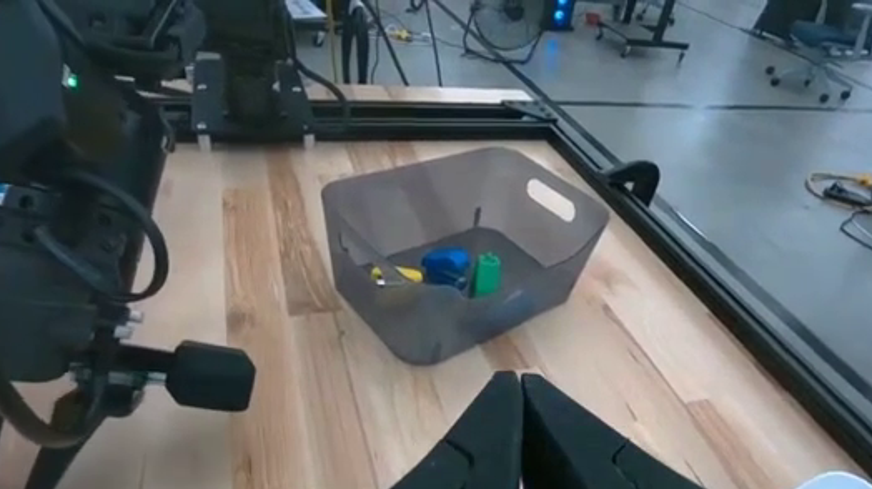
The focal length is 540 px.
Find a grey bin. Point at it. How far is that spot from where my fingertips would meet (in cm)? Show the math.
Where the fingertips would meet: at (519, 394), depth ≈ 10.9 cm
Grey bin: at (446, 202), depth ≈ 48.9 cm
Ahead = object depth − fingertip depth = 48.9 − 10.9 = 38.0 cm
Right of the fingertips ≈ -2.8 cm
Down from the fingertips ≈ -10.9 cm
Total distance = √(ahead² + right² + down²) = √(38.0² + (-2.8)² + (-10.9)²) = 39.6 cm
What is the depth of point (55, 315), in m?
0.20
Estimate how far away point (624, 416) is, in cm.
37.8
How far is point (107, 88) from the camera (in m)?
0.23
